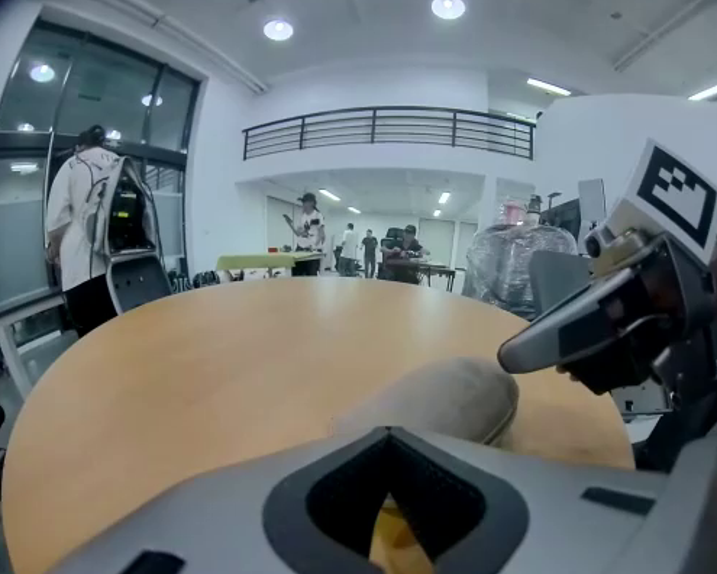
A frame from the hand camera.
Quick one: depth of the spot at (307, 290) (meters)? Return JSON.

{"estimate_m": 0.682}

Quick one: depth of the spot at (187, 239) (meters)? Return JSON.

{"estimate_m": 3.787}

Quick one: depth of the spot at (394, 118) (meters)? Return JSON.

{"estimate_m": 3.570}

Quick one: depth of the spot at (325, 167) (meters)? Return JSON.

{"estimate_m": 4.031}

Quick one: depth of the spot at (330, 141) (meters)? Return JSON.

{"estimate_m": 3.965}

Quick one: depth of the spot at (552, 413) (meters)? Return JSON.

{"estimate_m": 0.158}

